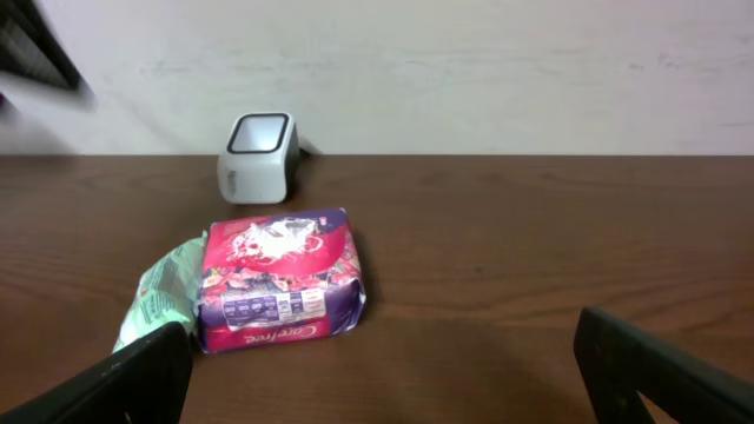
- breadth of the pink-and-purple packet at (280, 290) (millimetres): 118
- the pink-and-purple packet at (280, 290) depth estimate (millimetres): 281
